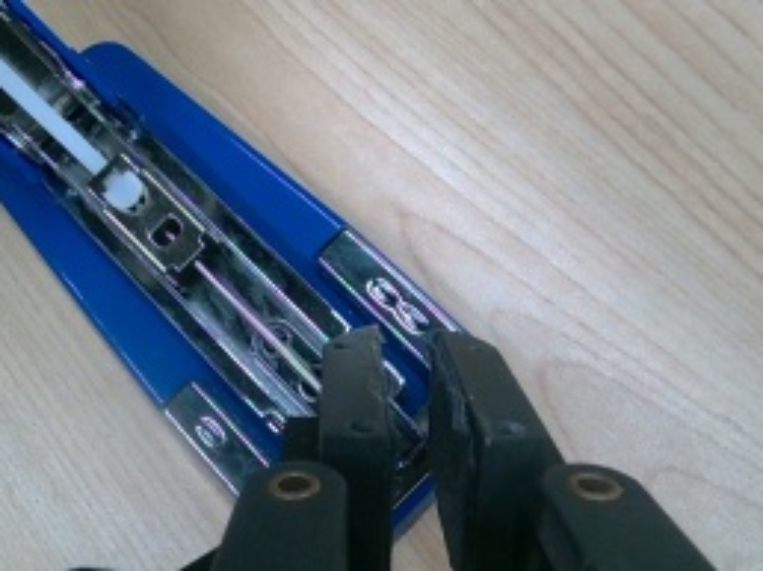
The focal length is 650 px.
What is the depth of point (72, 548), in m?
0.142
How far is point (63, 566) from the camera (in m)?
0.141
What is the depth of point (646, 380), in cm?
13.2
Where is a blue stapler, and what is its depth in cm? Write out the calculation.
Pixel: (214, 267)
Edge pixels: (78, 300), (230, 134)
Apparent size = sqrt((230 - 78)^2 + (300 - 134)^2) = 225 px
Physical size: about 5.1 cm
Depth = focal length * physical size / apparent size = 650 * 5.1 / 225 = 14.7 cm
